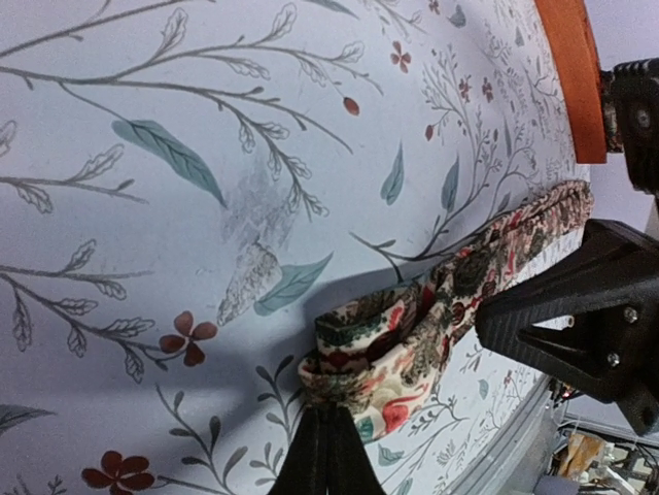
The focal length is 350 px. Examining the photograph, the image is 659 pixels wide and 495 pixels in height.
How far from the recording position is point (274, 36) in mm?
94

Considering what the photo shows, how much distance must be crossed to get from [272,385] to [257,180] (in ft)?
0.203

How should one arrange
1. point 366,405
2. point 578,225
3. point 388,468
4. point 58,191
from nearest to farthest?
point 58,191, point 366,405, point 388,468, point 578,225

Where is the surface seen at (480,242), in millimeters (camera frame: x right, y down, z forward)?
(84, 0, 179)

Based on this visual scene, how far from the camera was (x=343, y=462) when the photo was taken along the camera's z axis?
2.52 inches

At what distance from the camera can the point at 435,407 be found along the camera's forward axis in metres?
0.173

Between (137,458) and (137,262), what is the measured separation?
0.054 meters

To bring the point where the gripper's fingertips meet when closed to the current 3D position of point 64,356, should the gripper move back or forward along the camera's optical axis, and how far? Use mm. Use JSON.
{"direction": "back", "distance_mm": 31}

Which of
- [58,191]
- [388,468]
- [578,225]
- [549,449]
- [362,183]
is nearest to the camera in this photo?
[58,191]

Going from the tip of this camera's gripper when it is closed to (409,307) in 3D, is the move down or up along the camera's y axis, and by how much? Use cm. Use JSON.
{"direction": "up", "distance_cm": 2.9}

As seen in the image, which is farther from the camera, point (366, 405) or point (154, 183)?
point (366, 405)

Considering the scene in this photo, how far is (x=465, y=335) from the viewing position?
0.188 meters

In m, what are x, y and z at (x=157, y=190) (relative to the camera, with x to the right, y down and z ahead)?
(-0.040, -0.012, 0.077)

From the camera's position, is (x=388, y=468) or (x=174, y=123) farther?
(x=388, y=468)

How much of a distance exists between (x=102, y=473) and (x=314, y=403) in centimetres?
6.6

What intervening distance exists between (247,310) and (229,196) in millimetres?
32

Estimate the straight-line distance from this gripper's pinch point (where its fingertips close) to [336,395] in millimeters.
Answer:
8

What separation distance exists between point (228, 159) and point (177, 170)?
14mm

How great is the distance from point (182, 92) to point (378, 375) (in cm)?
9.6

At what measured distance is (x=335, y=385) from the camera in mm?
95

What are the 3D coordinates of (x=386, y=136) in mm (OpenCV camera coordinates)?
(23, -40, 129)

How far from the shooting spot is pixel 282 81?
0.319 ft

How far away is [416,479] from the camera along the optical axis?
172mm

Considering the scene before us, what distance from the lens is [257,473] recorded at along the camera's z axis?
0.100 metres

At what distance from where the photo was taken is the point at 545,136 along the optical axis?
28.8 cm

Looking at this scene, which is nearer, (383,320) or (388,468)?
(383,320)

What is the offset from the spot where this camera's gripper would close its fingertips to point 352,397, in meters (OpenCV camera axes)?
(0.008, -0.005, 0.005)
